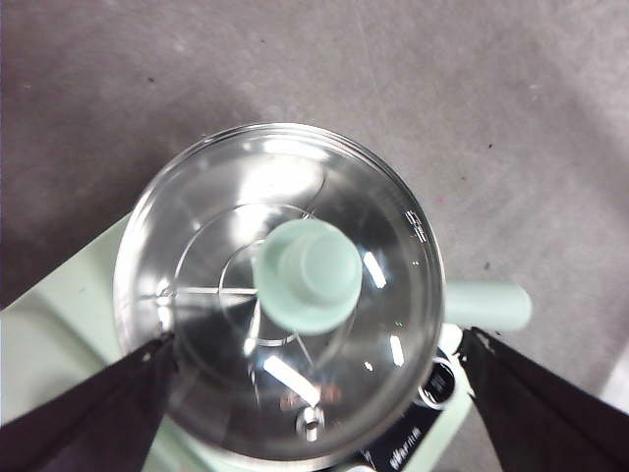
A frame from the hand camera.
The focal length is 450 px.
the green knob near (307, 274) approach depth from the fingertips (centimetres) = 4.7
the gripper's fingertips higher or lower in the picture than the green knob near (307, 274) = lower
